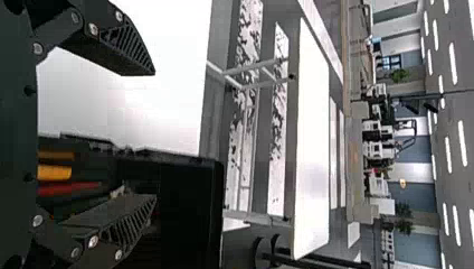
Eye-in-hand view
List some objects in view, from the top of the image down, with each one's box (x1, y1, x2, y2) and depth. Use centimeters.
1. white table: [37, 0, 212, 155], 48.5 cm
2. white table: [225, 20, 330, 259], 119.6 cm
3. green potted plant: [389, 68, 410, 84], 968.3 cm
4. green potted plant: [396, 203, 413, 219], 1028.4 cm
5. green potted plant: [395, 219, 414, 235], 1023.2 cm

